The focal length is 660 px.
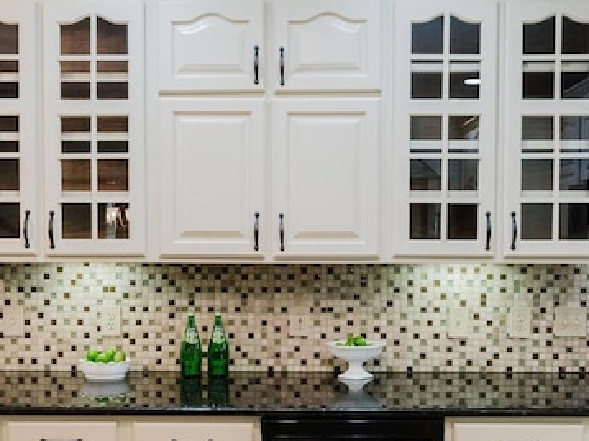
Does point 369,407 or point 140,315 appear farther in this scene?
point 140,315

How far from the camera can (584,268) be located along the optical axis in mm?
2761

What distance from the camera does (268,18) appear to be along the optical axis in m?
2.48

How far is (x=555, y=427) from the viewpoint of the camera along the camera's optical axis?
2200 mm

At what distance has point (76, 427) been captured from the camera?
221 centimetres

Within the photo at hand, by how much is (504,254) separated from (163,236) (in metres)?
1.27

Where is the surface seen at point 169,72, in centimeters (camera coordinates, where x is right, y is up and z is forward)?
(-46, 54, 247)

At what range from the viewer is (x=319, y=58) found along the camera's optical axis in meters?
2.46

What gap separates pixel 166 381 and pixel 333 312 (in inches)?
29.4

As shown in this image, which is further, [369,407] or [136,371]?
[136,371]

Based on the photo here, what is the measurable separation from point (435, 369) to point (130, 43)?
70.1 inches

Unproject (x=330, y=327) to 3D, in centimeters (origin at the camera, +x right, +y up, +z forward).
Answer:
(15, -45, 279)

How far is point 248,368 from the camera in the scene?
2780 mm

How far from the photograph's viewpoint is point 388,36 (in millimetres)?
2467

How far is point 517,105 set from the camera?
8.02ft

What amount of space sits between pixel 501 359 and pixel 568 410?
0.56m

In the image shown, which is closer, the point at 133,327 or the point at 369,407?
the point at 369,407

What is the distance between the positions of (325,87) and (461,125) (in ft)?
1.71

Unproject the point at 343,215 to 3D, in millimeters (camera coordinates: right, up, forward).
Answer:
(182, 16, 2451)

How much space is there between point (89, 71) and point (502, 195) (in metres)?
1.60

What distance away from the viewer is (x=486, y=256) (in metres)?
2.44
